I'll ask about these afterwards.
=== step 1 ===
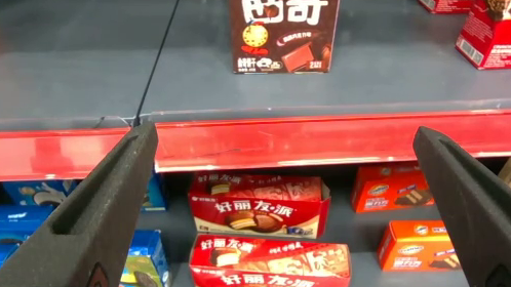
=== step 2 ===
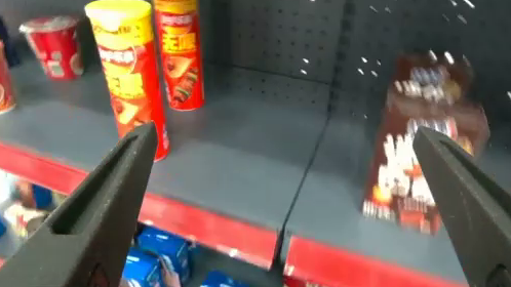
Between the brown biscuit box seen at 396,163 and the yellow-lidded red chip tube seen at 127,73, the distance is 32.4 cm.
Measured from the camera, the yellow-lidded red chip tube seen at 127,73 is 40.1 cm away.
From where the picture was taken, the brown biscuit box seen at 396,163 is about 35.9 cm away.
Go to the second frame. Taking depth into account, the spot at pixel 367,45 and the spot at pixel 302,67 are 11.7 cm apart.
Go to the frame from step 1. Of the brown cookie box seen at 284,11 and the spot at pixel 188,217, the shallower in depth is the brown cookie box seen at 284,11.
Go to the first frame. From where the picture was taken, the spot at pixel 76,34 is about 40.2 cm away.
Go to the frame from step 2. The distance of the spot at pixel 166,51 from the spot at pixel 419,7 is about 39.7 cm.
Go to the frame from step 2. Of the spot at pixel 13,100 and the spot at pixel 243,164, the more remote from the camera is the spot at pixel 13,100.
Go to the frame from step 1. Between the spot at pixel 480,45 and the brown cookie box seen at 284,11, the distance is 19.3 cm.
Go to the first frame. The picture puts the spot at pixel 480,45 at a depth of 31.3 cm.
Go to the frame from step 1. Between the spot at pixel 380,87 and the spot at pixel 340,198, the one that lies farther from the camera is the spot at pixel 340,198.
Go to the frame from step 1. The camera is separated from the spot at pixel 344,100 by 28.4 cm.
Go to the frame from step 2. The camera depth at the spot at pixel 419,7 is 49.7 cm.
